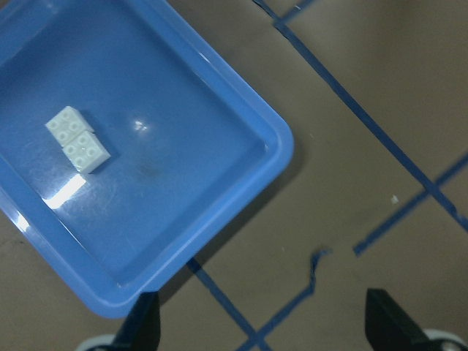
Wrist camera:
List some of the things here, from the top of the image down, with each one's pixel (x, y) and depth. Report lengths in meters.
white toy brick: [69, 123]; 0.356 m
blue plastic tray: [190, 144]; 0.367 m
white toy brick: [85, 152]; 0.352 m

